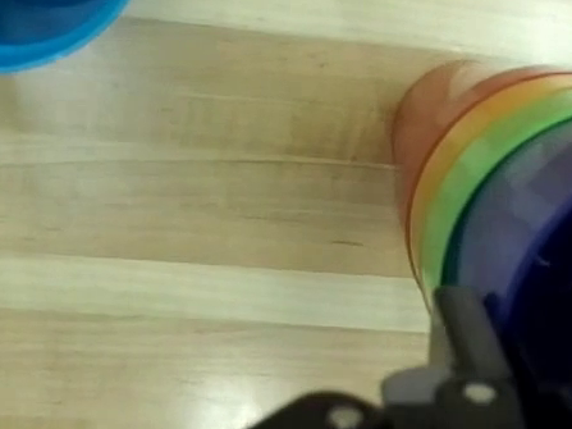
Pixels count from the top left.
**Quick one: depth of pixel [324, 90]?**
41.0 centimeters.

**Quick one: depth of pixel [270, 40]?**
40.3 centimeters.

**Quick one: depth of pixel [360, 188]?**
42.3 centimeters.

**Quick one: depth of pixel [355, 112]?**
41.4 centimeters.

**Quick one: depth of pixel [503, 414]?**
12.2 centimeters.

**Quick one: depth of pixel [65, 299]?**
42.4 centimeters.

